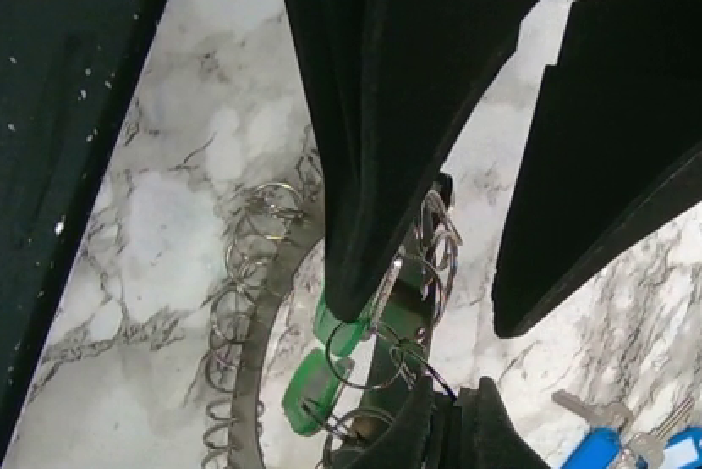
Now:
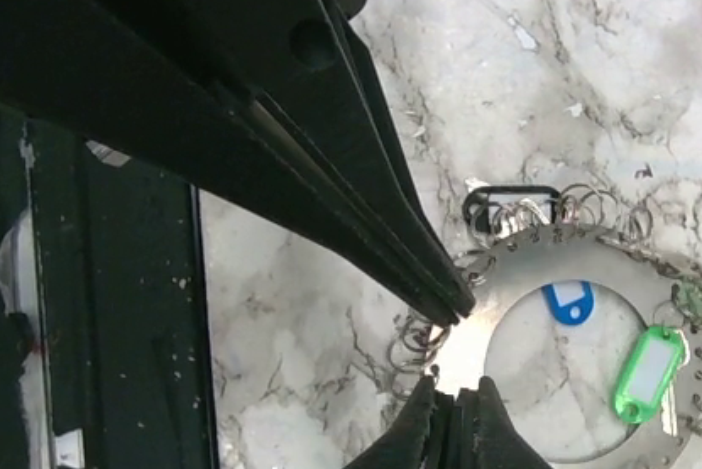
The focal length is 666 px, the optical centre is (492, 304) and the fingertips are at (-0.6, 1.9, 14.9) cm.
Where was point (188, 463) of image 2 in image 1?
[52, 197]
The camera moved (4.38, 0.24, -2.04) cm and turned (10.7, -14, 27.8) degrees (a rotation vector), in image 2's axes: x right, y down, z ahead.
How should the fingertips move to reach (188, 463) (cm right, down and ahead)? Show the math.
In image 1: (52, 197)
Lens distortion: small
With the camera's turn undone = (52, 197) rotated by (-10.7, 14, -27.8) degrees = (277, 482)
Shift in x = 277 - 188 = 89 px
Pixels from centre = 277 - 492 = -215 px
Depth = (focal length · move right - pixels from centre · move ahead) / shift = (666 · 4.38 - (-215) · (-2.04)) / 89 = (2917.08 - 438.6) / 89 = 2478.48 / 89 = 27.8 cm
Right of the camera ≈ -12.9 cm
Down from the camera ≈ 6.7 cm
Offset = (right, down, depth) - fingertips = (-12.9, 6.7, 27.8) - (-0.6, 1.9, 14.9) = (-12.3, 4.8, 12.9) cm
Between the fingers? no
